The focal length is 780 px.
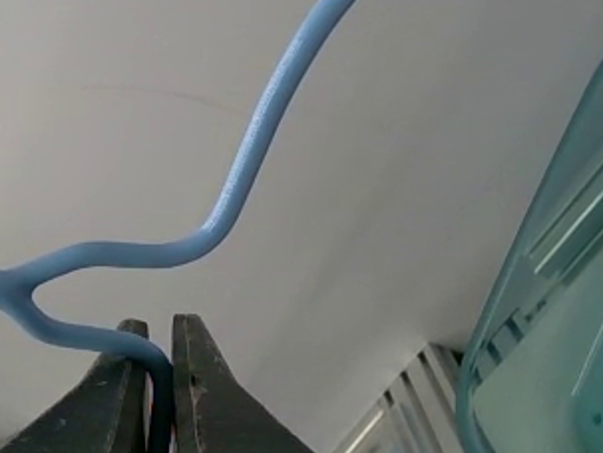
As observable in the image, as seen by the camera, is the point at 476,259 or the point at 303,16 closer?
the point at 303,16

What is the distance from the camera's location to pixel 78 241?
25.57 inches

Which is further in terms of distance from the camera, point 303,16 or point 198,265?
point 198,265

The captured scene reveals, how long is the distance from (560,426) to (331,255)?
22.7cm

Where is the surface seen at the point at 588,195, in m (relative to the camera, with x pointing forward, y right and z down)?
(0.661, 0.226, -0.025)

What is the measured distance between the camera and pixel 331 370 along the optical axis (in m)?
0.798

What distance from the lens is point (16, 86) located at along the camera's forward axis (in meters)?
0.560

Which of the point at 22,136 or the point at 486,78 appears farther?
the point at 486,78

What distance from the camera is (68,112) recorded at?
22.87 inches

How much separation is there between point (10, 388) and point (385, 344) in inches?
14.55

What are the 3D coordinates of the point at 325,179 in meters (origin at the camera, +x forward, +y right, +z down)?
(0.662, 0.018, -0.039)

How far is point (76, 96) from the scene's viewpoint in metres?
0.575

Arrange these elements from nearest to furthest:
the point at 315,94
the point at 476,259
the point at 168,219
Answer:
1. the point at 315,94
2. the point at 168,219
3. the point at 476,259

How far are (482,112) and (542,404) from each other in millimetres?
239

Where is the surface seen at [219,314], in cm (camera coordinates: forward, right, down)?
(72.7, -7.7, 8.2)

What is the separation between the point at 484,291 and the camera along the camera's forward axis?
0.775 meters

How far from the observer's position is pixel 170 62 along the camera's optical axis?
575 mm

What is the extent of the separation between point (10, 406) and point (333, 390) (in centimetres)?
32.7

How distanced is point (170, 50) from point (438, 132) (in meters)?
0.230

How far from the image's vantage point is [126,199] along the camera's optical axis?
636mm

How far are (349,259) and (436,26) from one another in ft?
0.730

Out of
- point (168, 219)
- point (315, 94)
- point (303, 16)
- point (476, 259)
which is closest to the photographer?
point (303, 16)

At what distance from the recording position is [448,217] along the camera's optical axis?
0.712 meters
